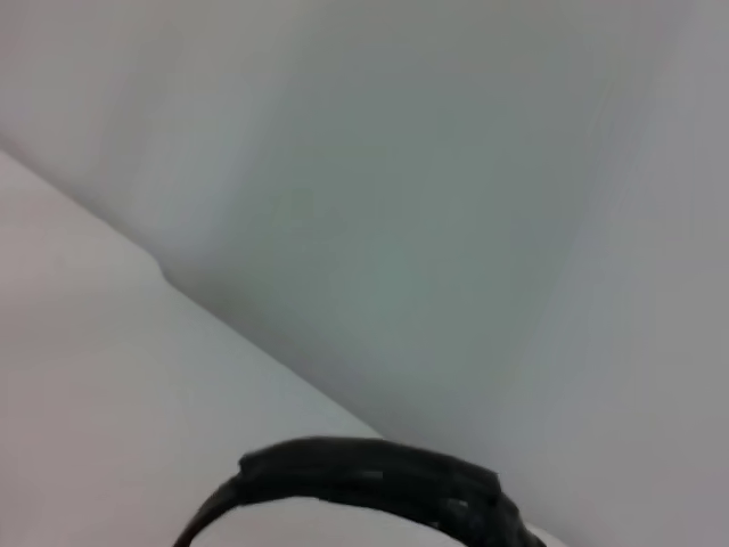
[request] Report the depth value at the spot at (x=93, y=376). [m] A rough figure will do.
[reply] 0.43 m, roughly.
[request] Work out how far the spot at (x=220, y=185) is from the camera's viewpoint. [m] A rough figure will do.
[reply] I'd say 0.60 m.
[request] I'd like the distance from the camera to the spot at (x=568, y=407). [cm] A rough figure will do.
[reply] The spot at (x=568, y=407) sits about 47 cm away.
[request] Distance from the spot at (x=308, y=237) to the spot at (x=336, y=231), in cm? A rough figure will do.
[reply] roughly 3 cm
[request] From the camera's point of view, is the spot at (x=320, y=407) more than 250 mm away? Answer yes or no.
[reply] yes
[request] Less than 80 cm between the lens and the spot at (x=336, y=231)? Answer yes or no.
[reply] yes
